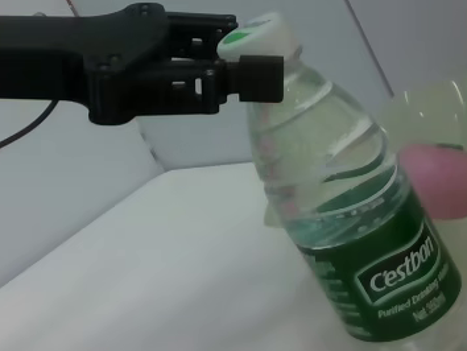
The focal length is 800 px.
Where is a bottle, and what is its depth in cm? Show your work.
Position in the image: (342, 197)
Opposite edges: (286, 230), (400, 168)
Size in the image = √((400 - 286)² + (230 - 168)²) = 130 px
Physical size ≈ 5.8 cm
Depth = focal length · physical size / size in the image = 800 · 5.8 / 130 = 35.7 cm
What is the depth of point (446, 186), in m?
0.461
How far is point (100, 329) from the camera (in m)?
0.625
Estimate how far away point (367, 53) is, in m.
0.639
